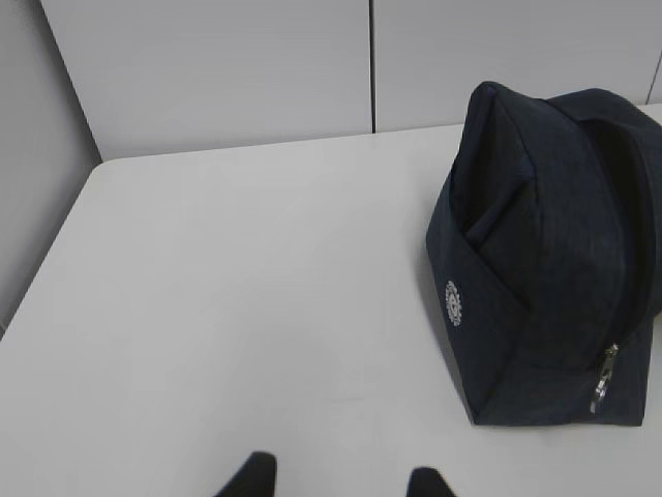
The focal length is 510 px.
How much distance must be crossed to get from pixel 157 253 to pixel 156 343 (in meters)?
0.112

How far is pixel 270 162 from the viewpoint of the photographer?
2.025 feet

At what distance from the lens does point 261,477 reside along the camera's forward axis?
0.121 metres

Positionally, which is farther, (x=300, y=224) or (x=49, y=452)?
(x=300, y=224)

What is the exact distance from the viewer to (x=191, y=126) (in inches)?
26.81

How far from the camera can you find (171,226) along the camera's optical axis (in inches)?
21.55

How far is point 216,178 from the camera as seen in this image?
603mm

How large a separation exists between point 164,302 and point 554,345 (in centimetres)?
33.2

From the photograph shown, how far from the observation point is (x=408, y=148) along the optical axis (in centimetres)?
61.4

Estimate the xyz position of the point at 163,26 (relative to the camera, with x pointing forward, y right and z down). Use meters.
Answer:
(0.597, -0.194, -0.239)

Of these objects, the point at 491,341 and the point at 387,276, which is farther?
the point at 387,276

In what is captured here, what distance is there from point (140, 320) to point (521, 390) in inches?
12.66

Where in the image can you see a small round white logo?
(451, 302)

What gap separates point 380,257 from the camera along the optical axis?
48.8 centimetres

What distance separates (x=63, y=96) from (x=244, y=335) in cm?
42.6

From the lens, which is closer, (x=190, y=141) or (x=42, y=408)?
(x=42, y=408)

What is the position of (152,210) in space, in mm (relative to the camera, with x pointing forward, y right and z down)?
(569, -199, -23)

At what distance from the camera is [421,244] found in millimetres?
494
